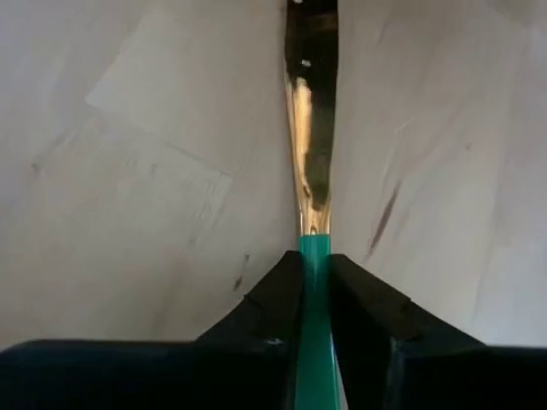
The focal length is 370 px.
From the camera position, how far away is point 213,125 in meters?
0.10

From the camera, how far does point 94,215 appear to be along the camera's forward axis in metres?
0.08

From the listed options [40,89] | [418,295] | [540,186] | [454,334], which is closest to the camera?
[454,334]

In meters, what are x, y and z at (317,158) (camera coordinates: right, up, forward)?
(0.012, 0.013, 0.103)

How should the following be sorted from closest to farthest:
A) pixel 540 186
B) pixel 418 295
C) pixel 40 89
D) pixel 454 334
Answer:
1. pixel 454 334
2. pixel 40 89
3. pixel 418 295
4. pixel 540 186

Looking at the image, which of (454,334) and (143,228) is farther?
(143,228)

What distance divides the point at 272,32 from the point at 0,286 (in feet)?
0.30

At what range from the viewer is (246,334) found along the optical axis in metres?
0.06

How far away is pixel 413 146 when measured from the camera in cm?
11.4

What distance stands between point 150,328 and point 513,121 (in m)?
0.13

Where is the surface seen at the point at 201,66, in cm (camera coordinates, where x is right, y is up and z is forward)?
(-1.9, 3.6, 9.7)

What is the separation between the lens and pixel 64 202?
0.08 metres

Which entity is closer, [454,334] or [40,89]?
[454,334]

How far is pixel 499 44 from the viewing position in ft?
0.44

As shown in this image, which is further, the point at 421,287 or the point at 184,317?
the point at 421,287

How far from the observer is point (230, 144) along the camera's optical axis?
96mm

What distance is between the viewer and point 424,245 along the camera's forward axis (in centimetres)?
10.7

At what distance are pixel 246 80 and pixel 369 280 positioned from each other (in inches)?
2.42

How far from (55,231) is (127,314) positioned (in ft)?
0.08

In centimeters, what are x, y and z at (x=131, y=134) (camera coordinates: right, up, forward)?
(-3.4, 1.7, 8.8)

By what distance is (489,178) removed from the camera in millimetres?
120

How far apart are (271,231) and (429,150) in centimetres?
5.8

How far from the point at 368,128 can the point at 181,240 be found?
6.4 cm
